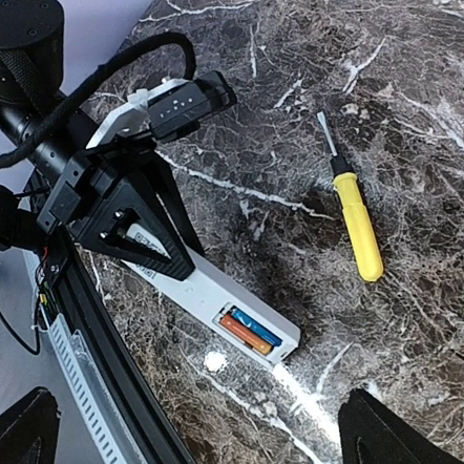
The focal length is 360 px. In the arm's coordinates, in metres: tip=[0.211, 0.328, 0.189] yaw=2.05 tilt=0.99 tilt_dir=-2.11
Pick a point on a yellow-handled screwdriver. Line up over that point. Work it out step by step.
Yellow-handled screwdriver: pixel (357, 218)
Spot straight below the gripper: (359, 369)
Gap right in the image: about 0.013 m
Gap up in the image: about 0.106 m
Image right, in the arm's axes = (cos(yaw), sin(yaw)) = (cos(2.05), sin(2.05)) = (-0.461, 0.887)
Image up, in the arm's axes = (-sin(yaw), cos(yaw)) = (-0.887, -0.461)
Move = gap right * image right + gap up * image up = 0.013 * (-0.461, 0.887) + 0.106 * (-0.887, -0.461) = (-0.100, -0.037) m
Target = tip + move = (0.211, 0.328) + (-0.100, -0.037) = (0.111, 0.291) m
Distance to move = sqrt((-0.100)^2 + (-0.037)^2) = 0.107 m
Lined up before moving (within 0.02 m)? 0.107 >= 0.02, so no
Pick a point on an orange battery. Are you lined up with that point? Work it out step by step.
Orange battery: pixel (228, 321)
Spot straight below the gripper: (359, 369)
Gap right in the image: about -0.082 m
Gap up in the image: about 0.040 m
Image right, in the arm's axes = (cos(yaw), sin(yaw)) = (cos(2.05), sin(2.05)) = (-0.461, 0.887)
Image up, in the arm's axes = (-sin(yaw), cos(yaw)) = (-0.887, -0.461)
Move = gap right * image right + gap up * image up = -0.082 * (-0.461, 0.887) + 0.040 * (-0.887, -0.461) = (0.002, -0.091) m
Target = tip + move = (0.211, 0.328) + (0.002, -0.091) = (0.213, 0.237) m
Distance to move = sqrt(0.002^2 + (-0.091)^2) = 0.091 m
Lined up (within 0.02 m)? 0.091 >= 0.02, so no
